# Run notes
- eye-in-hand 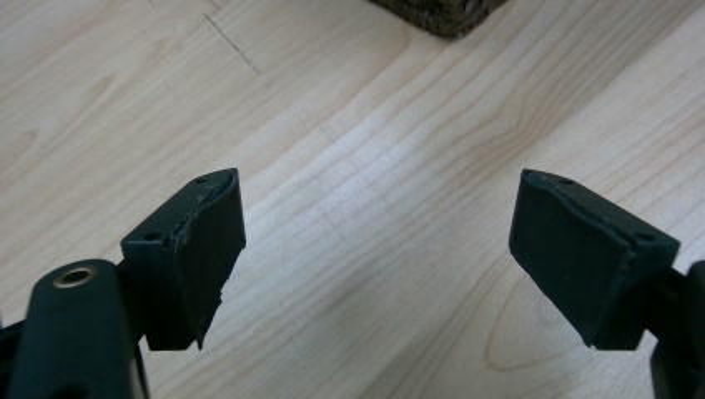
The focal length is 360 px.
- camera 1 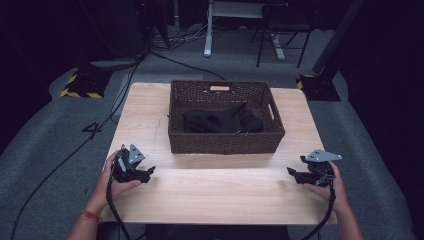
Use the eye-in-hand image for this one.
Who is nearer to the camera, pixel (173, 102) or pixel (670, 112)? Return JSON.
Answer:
{"result": "pixel (670, 112)"}
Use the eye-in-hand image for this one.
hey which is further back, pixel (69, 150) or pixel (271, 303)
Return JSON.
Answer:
{"result": "pixel (69, 150)"}
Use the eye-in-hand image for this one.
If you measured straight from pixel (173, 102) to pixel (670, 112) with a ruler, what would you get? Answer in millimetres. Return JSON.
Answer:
{"result_mm": 216}
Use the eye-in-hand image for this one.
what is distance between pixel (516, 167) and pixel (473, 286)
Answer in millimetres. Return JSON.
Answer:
{"result_mm": 49}
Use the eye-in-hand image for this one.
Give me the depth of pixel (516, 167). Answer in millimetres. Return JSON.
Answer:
{"result_mm": 136}
